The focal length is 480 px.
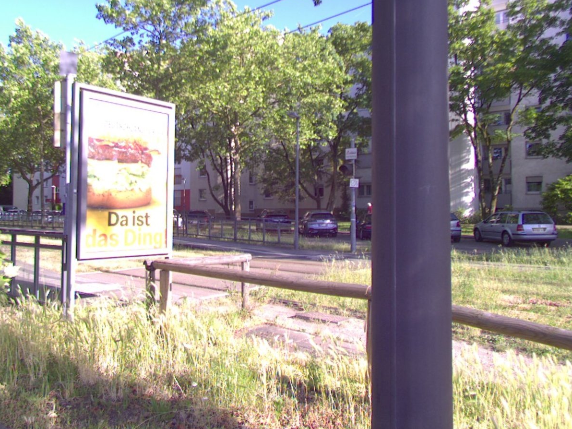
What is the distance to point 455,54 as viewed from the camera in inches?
79.4

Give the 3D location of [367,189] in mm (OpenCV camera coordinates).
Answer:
(7779, -2339, 47489)

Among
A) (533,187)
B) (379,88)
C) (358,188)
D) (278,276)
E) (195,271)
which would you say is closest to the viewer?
(379,88)

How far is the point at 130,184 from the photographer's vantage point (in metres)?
5.67

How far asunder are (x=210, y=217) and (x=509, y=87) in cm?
2367

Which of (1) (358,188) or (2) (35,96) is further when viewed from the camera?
(1) (358,188)

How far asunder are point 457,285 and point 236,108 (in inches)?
850

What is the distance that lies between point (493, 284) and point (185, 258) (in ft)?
21.2

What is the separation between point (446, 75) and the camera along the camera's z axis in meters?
1.94

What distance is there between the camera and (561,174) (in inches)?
1539

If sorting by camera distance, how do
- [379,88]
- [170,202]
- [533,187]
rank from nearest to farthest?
[379,88]
[170,202]
[533,187]

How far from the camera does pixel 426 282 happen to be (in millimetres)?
8742

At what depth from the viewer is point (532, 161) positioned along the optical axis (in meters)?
40.1

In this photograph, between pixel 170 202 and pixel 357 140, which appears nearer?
pixel 170 202

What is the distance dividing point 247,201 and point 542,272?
43.4 m

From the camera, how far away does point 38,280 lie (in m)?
8.49

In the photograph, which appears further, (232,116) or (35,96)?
(232,116)

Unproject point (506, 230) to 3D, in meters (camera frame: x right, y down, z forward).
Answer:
(9.08, 0.60, 21.03)

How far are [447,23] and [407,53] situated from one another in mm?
182

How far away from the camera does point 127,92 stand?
5613mm

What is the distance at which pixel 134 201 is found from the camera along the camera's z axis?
5.69 meters

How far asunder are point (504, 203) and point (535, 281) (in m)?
34.1

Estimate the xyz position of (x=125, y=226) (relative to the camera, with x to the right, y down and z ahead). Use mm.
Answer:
(-1930, 147, 5564)
